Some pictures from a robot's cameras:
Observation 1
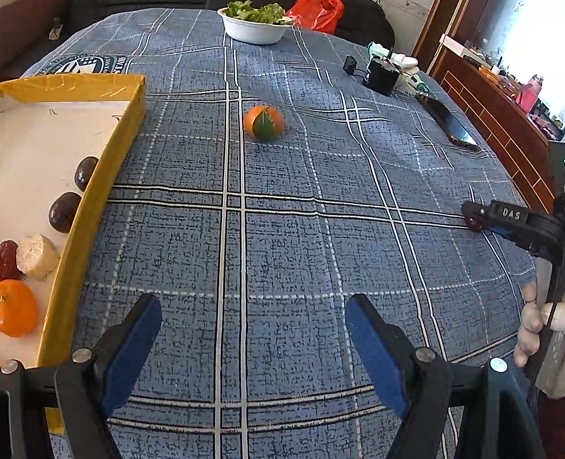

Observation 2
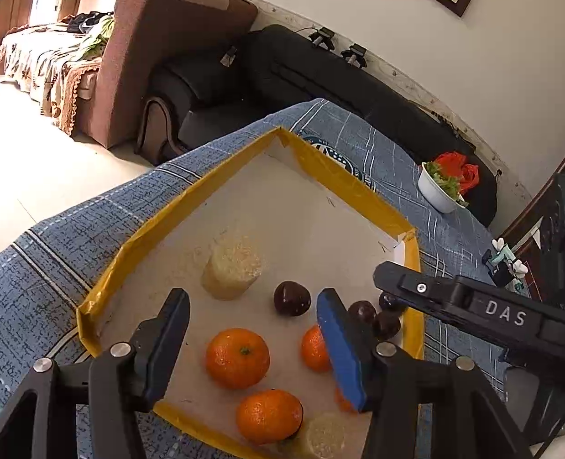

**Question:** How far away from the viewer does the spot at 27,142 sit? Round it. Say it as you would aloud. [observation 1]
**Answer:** eighteen centimetres

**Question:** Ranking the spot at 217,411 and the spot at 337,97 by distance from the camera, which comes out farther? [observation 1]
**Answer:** the spot at 337,97

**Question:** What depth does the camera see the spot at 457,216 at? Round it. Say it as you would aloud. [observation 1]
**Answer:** twenty-nine centimetres

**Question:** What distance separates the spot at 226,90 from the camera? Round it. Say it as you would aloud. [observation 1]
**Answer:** twenty-nine centimetres

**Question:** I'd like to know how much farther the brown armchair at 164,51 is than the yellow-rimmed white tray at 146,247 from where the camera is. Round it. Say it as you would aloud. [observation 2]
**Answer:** eighty-six centimetres

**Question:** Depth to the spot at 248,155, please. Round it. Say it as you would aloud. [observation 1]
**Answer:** twenty-five centimetres

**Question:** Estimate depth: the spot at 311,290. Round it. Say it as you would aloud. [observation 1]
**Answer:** nineteen centimetres

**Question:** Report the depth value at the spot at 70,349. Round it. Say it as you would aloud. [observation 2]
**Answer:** eleven centimetres

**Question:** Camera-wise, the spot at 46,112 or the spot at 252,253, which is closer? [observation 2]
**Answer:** the spot at 252,253

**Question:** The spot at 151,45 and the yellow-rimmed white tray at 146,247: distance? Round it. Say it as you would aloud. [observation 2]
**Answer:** one hundred twenty-one centimetres

